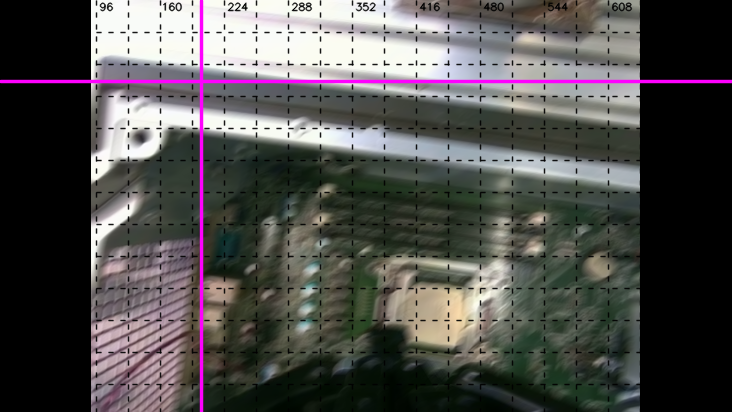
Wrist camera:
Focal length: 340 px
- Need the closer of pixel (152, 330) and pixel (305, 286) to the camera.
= pixel (152, 330)
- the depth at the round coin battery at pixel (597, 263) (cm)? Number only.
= 24.7
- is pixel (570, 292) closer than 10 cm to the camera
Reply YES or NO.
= NO
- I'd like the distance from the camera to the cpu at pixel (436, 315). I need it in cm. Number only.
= 24.7
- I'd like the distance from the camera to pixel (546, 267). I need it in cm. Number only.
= 25.4
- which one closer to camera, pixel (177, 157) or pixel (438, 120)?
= pixel (438, 120)
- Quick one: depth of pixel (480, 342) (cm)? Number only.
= 24.9
